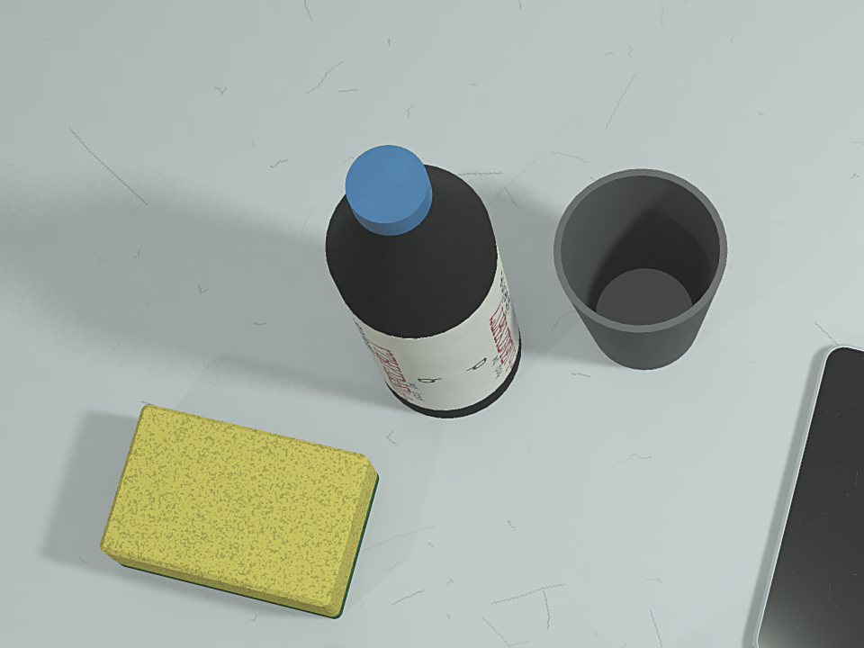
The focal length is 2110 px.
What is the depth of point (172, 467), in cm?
91.3
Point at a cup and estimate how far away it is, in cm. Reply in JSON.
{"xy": [641, 264], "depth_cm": 94.4}
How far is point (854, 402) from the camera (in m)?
0.914
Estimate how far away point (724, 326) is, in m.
0.940
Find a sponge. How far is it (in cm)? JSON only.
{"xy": [241, 510], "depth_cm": 90.4}
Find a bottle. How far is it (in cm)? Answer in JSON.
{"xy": [424, 283], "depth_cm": 79.0}
